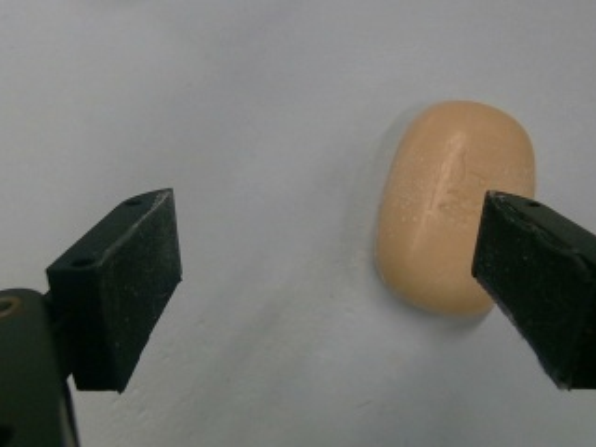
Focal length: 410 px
Prompt: Estimate how far from the lens point <157, 131> is. Tell me briefly.
Response: 0.200 meters or so.

Prompt: Tell me the distance between the soap located at <451, 200> and point <302, 49>. Tell me briefly.
Response: approx 0.113 meters

Prompt: Is point <302, 49> at a shallower depth than the soap located at <451, 200>?
Response: no

